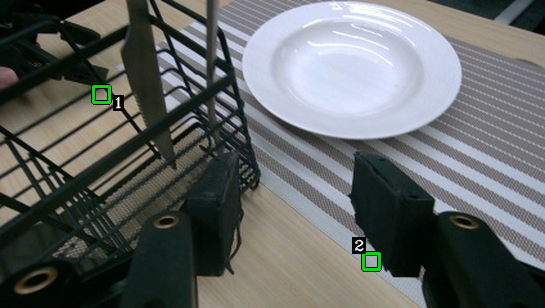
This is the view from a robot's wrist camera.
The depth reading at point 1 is 13 inches.
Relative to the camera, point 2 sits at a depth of 8 inches.
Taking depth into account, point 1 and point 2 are 13 inches apart.
